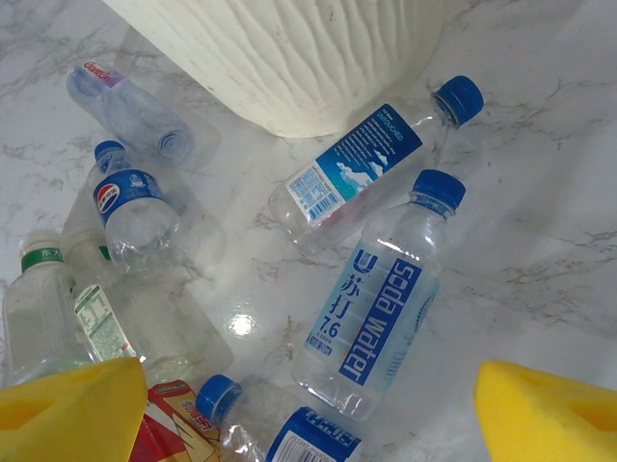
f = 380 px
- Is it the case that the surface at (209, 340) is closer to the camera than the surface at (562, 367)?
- no
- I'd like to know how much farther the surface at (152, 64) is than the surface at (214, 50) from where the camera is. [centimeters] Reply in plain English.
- Compared with the surface at (214, 50), the surface at (152, 64) is farther from the lens by 20.9 centimetres.
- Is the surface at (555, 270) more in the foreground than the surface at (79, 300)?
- yes
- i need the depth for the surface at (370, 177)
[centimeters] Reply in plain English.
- The picture puts the surface at (370, 177) at a depth of 24.8 centimetres.
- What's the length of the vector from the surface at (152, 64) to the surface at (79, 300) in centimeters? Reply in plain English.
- The surface at (79, 300) lies at a distance from the surface at (152, 64) of about 27.8 centimetres.
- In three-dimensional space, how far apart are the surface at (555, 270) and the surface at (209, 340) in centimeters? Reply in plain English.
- The real-world distance between the surface at (555, 270) and the surface at (209, 340) is approximately 26.2 centimetres.
